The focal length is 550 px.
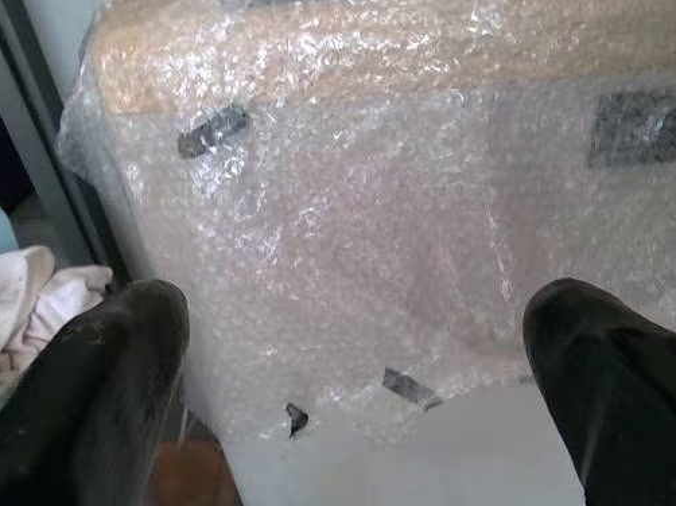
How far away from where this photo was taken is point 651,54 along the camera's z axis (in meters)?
0.311

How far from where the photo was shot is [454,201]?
337mm

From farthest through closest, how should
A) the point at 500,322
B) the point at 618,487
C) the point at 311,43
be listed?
the point at 500,322, the point at 311,43, the point at 618,487

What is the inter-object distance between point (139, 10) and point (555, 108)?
245 mm

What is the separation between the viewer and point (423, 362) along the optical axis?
0.381 metres

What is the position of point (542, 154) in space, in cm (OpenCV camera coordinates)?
(12.0, -5.8, 32.7)

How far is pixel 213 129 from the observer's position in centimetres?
33.3

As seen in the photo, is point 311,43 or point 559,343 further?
point 311,43

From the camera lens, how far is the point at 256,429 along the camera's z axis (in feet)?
1.389

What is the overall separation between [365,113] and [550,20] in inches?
4.31

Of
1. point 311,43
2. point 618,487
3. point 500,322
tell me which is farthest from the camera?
point 500,322

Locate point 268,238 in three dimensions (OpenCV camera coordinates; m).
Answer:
(-0.046, -0.009, 0.356)

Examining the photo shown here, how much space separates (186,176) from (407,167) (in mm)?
139

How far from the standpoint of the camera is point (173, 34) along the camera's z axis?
31.4 cm

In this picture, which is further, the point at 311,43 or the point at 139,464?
the point at 311,43

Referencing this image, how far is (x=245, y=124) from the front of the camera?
0.329m

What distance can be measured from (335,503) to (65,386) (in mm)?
617

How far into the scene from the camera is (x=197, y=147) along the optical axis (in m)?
0.338

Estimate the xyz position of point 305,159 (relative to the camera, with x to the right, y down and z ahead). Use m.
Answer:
(-0.020, -0.057, 0.334)

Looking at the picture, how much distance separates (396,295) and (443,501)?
359 mm

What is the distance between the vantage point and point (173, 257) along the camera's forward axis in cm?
37.5

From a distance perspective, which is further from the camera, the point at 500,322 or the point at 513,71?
the point at 500,322

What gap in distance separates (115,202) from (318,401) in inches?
7.94
